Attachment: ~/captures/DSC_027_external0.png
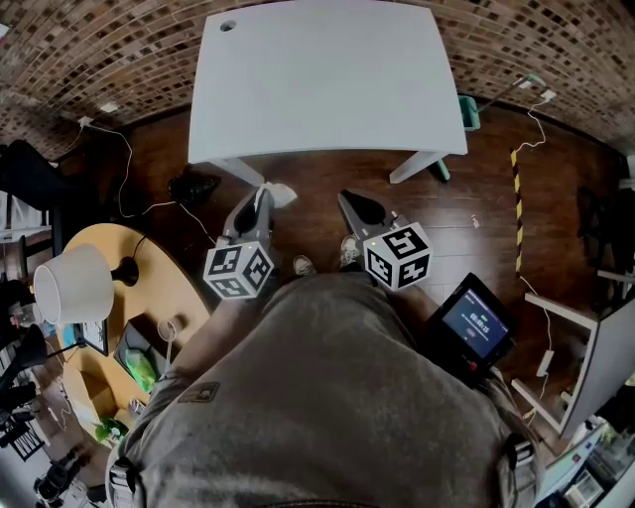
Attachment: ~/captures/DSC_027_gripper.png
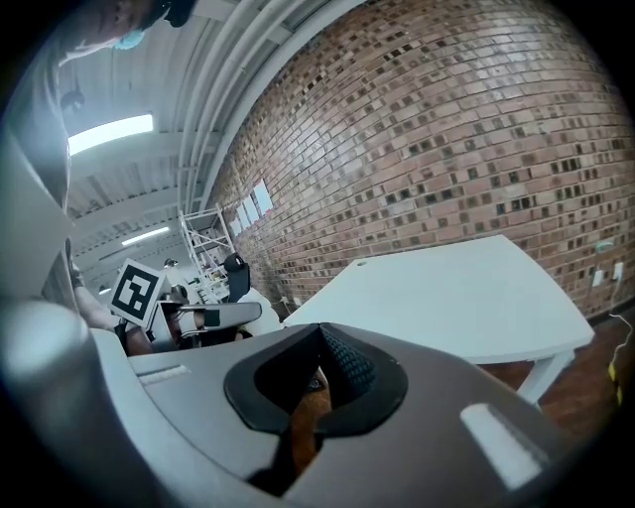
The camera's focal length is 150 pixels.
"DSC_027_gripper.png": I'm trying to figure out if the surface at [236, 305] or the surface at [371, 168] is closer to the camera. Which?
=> The surface at [236, 305]
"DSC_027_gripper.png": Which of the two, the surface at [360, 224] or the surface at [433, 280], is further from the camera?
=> The surface at [360, 224]
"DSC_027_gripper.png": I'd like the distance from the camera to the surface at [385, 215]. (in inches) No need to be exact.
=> 29 inches
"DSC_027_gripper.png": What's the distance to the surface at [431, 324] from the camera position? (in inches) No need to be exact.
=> 10 inches
